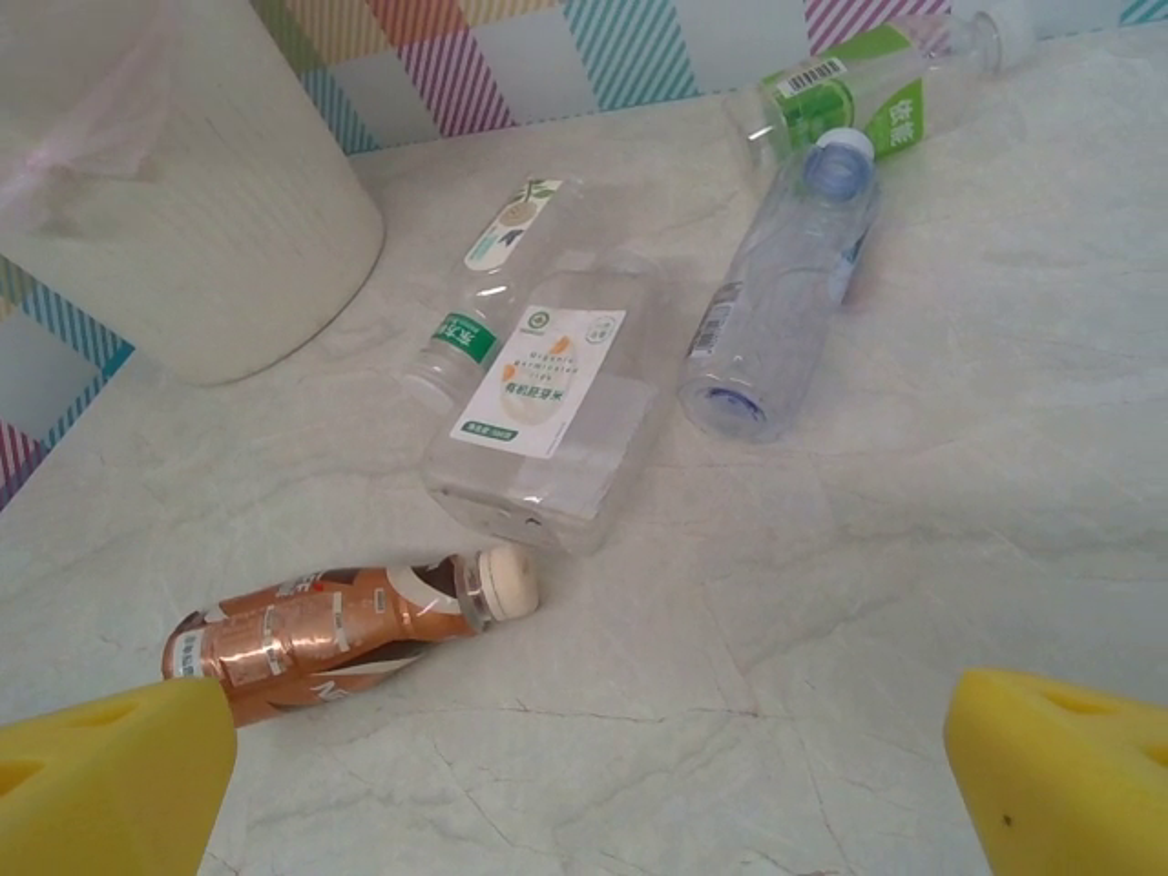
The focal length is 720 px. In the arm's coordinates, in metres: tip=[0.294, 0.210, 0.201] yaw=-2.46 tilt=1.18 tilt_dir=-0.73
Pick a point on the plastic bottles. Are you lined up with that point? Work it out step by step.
Plastic bottles: at (548, 411)
Going straight down, the gripper lands: below the picture
Offset right in the picture ≈ -0.069 m
Offset up in the picture ≈ 0.187 m
Picture right, in the arm's axes = (cos(yaw), sin(yaw)) = (cos(-2.46), sin(-2.46)) = (-0.777, -0.630)
Picture up, in the arm's axes = (-sin(yaw), cos(yaw)) = (0.630, -0.777)
Move = offset right * picture right + offset up * picture up = -0.069 * (-0.777, -0.630) + 0.187 * (0.630, -0.777) = (0.171, -0.102) m
Goal = tip + move = (0.294, 0.210) + (0.171, -0.102) = (0.465, 0.108) m
Distance to move = sqrt(0.171^2 + (-0.102)^2) = 0.199 m
Lined up (within 0.02 m)? 0.199 >= 0.02, so no
